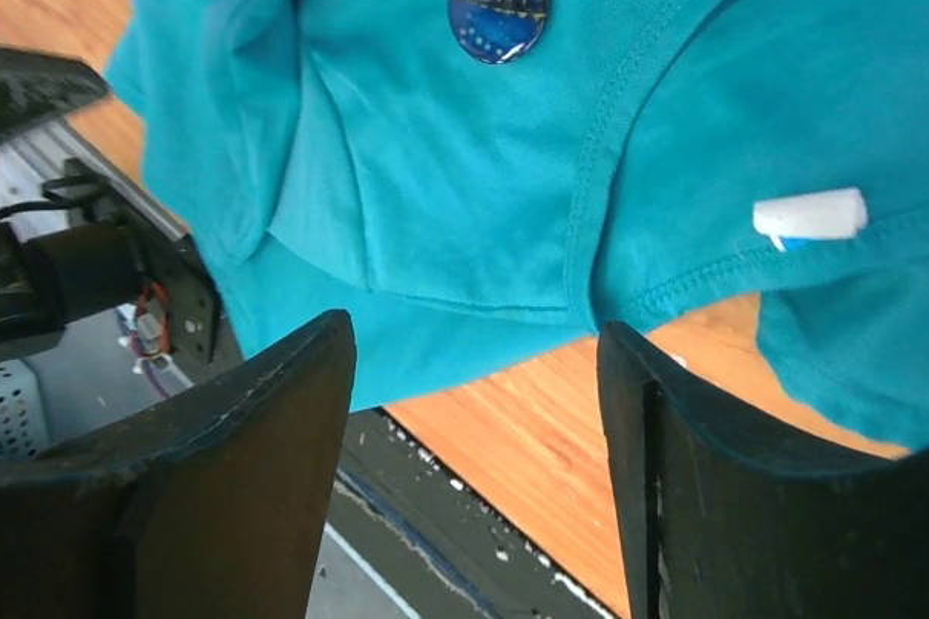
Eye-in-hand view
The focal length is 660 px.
the teal garment seen at (882, 40) lateral offset: right by 0.106 meters
